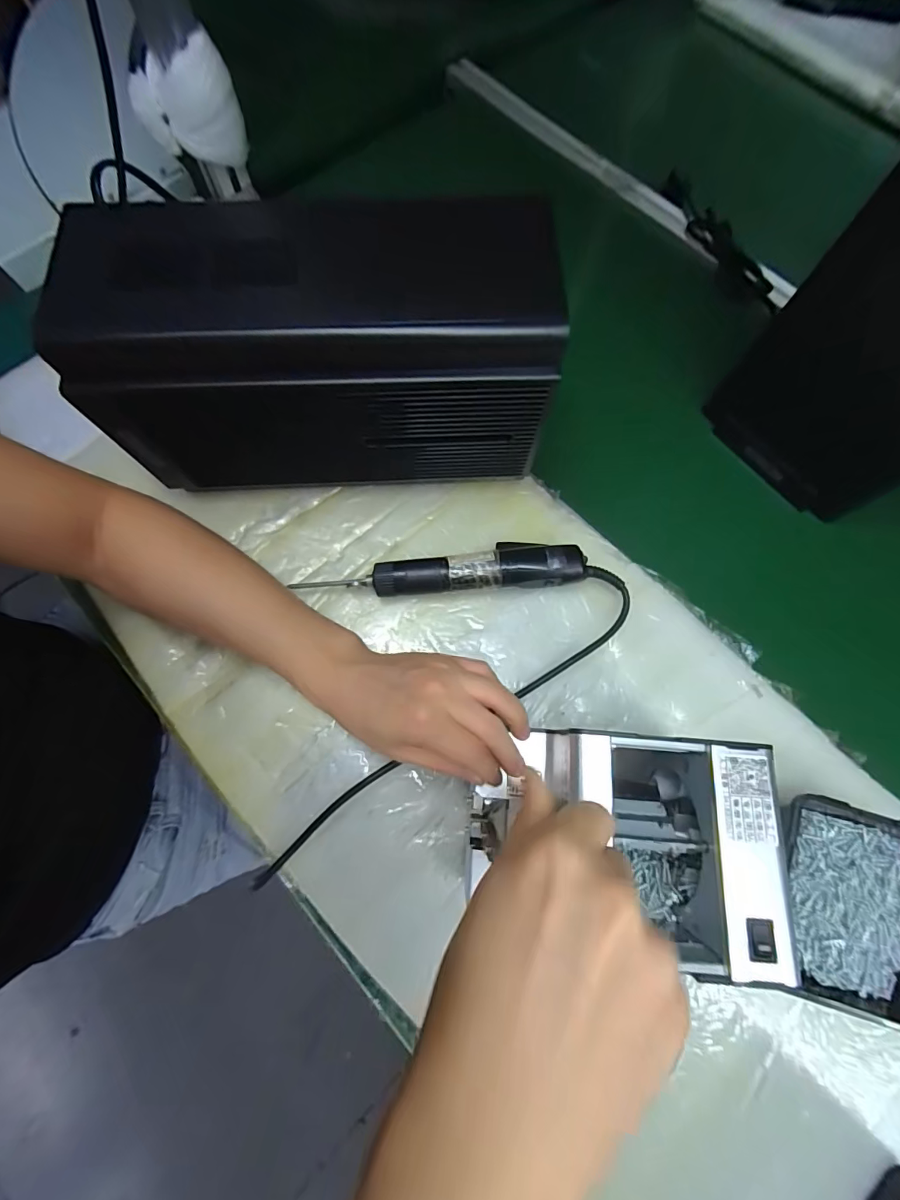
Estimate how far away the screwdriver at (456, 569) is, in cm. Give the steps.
Edges: (290, 586), (587, 563)
Physical size across the line of sight ≈ 28.4 cm
Apparent size = √((587 − 290)² + (586 − 563)²) = 298 px
Focal length ≈ 450 px
Distance = focal length × physical size / apparent size = 450 × 28.4 / 298 = 42.9 cm
